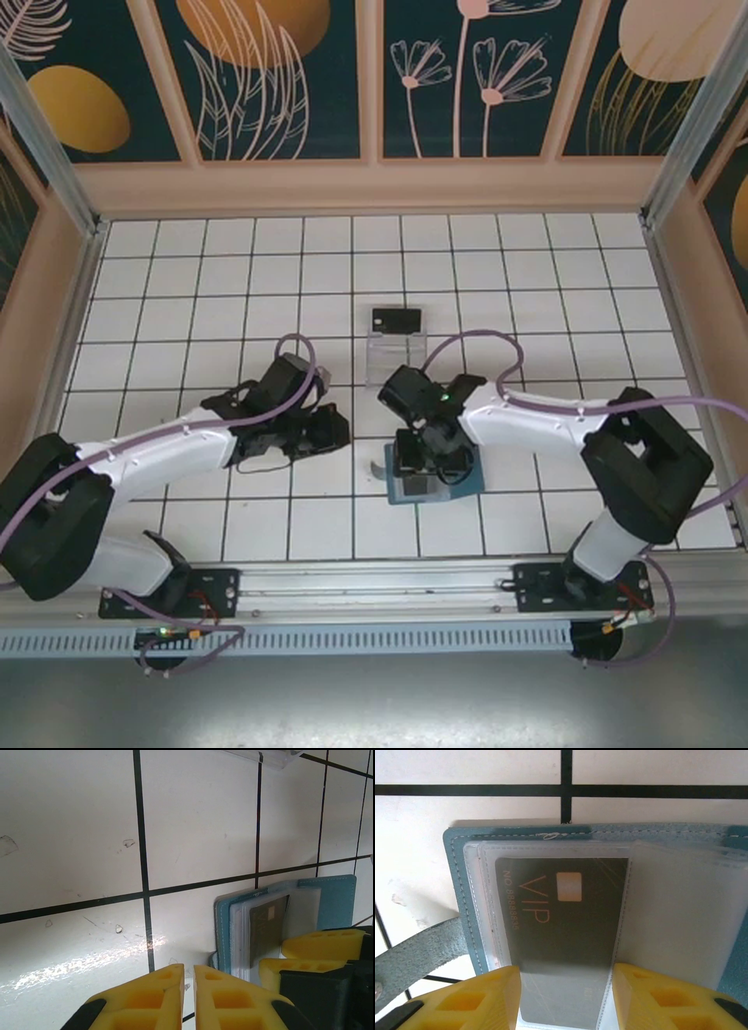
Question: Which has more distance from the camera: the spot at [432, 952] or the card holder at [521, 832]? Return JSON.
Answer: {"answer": "spot at [432, 952]"}

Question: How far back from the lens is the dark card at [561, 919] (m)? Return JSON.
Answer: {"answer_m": 0.09}

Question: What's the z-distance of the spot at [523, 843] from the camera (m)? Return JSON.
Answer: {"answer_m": 0.08}

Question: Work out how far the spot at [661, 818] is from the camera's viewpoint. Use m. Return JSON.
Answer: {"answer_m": 0.08}

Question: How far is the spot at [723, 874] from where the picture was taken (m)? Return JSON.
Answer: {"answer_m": 0.07}

